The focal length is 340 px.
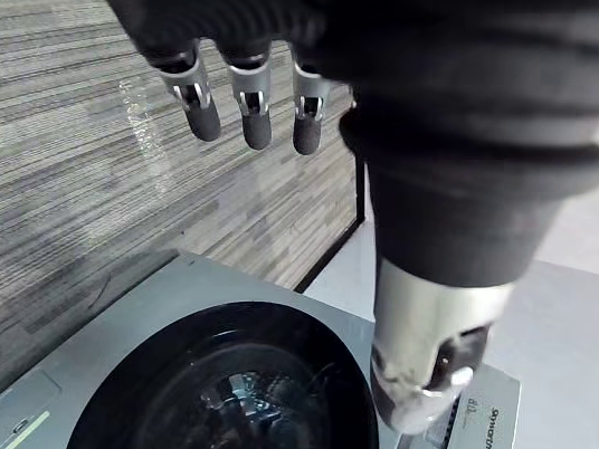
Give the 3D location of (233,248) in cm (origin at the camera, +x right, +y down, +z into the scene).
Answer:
(-21.1, 7.6, 105.8)

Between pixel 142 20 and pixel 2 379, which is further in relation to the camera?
pixel 2 379

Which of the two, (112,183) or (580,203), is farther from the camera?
(580,203)

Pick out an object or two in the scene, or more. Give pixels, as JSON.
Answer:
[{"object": "door", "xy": [235, 400]}]

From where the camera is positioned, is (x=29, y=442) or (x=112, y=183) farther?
(x=112, y=183)

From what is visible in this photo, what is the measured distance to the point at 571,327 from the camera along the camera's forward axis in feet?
4.10

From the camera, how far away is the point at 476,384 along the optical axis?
1.749 feet

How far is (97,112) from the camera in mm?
651

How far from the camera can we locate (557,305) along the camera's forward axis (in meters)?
1.34

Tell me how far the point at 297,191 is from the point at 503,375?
923 mm

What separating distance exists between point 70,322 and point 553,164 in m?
0.83

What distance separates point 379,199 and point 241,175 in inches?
39.16

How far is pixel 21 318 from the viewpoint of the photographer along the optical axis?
23.98 inches

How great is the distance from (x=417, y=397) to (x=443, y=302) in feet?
0.12

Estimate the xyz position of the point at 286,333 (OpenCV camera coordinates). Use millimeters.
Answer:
(-25, 201, 624)

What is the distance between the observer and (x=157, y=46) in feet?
0.23

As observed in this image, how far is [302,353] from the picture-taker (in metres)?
0.59

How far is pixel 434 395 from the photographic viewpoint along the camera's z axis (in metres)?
0.09
